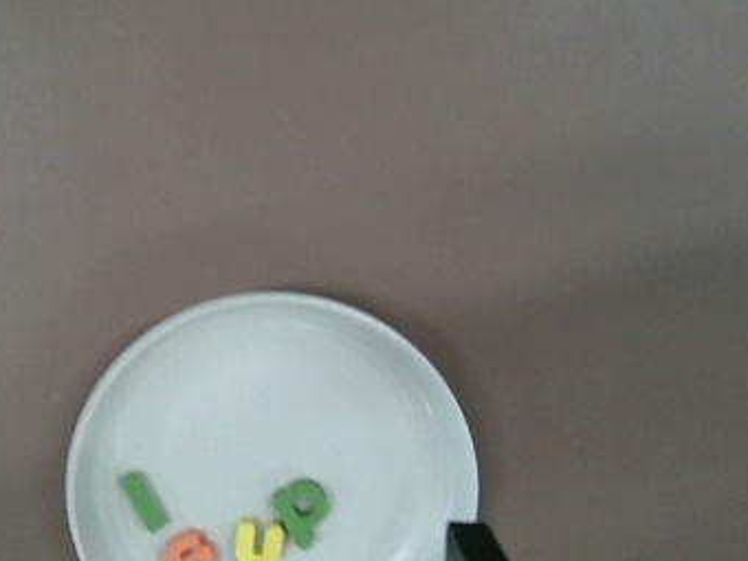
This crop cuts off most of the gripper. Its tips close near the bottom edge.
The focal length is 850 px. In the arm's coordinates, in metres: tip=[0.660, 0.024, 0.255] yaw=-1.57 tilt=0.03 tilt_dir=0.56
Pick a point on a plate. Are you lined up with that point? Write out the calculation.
Plate: pixel (249, 397)
Going straight down, the gripper lands at: (240, 310)
Error right in the picture ≈ 0.004 m
Error up in the picture ≈ -0.046 m
Picture right, in the arm's axes = (cos(yaw), sin(yaw)) = (cos(-1.57), sin(-1.57)) = (0.001, -1.000)
Picture up, in the arm's axes = (-sin(yaw), cos(yaw)) = (1.000, 0.001)
Move = error right * picture right + error up * picture up = 0.004 * (0.001, -1.000) + (-0.046) * (1.000, 0.001) = (-0.046, -0.004) m
New position = tip + move = (0.660, 0.024) + (-0.046, -0.004) = (0.614, 0.020) m
Length of the move = sqrt((-0.046)^2 + (-0.004)^2) = 0.046 m
Lined up (within 0.02 m)? 0.046 >= 0.02, so no
